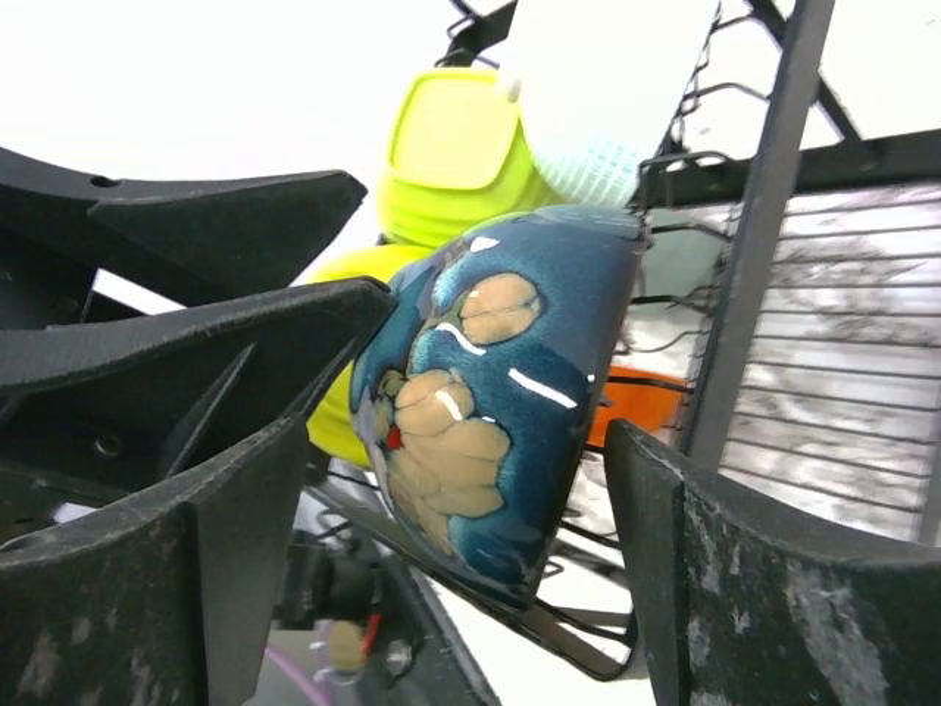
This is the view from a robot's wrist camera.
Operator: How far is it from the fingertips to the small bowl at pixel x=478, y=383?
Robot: Close to 1in.
